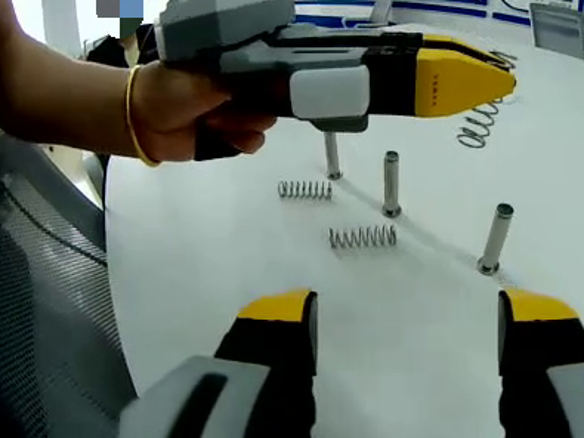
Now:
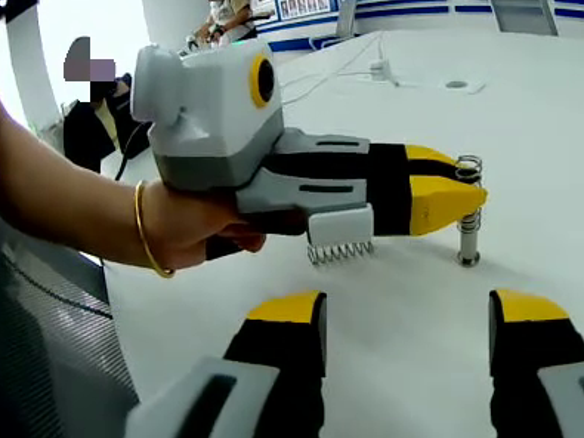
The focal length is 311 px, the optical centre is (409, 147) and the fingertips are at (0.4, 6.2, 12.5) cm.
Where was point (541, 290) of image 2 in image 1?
[552, 294]
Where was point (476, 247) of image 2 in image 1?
[498, 258]
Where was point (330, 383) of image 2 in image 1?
[321, 382]
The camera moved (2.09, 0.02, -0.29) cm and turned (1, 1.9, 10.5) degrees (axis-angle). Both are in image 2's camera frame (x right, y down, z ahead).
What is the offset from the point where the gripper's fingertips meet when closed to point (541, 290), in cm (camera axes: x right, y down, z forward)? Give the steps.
In image 1: (552, 294)
Lens distortion: too large to triangulate
Depth by eye ≈ 17.8 cm
Right of the camera ≈ 8.8 cm
Down from the camera ≈ 9.5 cm
From the fingertips = (right, down, depth) - fingertips = (8.8, 9.5, 17.8) - (0.4, 6.2, 12.5) = (8.4, 3.3, 5.3) cm
Is that point where the fingertips would close? no
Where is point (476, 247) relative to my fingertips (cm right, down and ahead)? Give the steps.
In image 1: (498, 258)
Lens distortion: too large to triangulate
Depth by eye ≈ 20.4 cm
Right of the camera ≈ 4.7 cm
Down from the camera ≈ 6.9 cm
From the fingertips = (right, down, depth) - fingertips = (4.7, 6.9, 20.4) - (0.4, 6.2, 12.5) = (4.3, 0.7, 7.9) cm
Is that point where the fingertips would close? no
